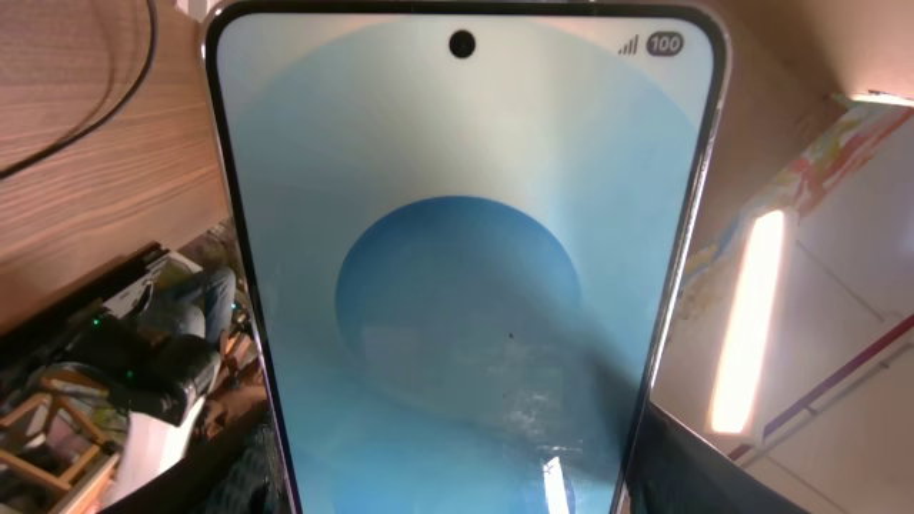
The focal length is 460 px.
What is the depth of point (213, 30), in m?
0.061
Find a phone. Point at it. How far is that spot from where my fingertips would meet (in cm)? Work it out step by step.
Where the fingertips would meet: pixel (453, 422), depth ≈ 9.5 cm
Phone: pixel (464, 142), depth ≈ 6.6 cm
Ahead = object depth - fingertip depth = 6.6 - 9.5 = -2.9 cm
Right of the fingertips ≈ 0.2 cm
Down from the fingertips ≈ -5.0 cm
Straight-line distance = √(ahead² + right² + down²) = √((-2.9)² + 0.2² + (-5.0)²) = 5.8 cm
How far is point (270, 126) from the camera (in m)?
0.066
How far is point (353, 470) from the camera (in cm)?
9.3
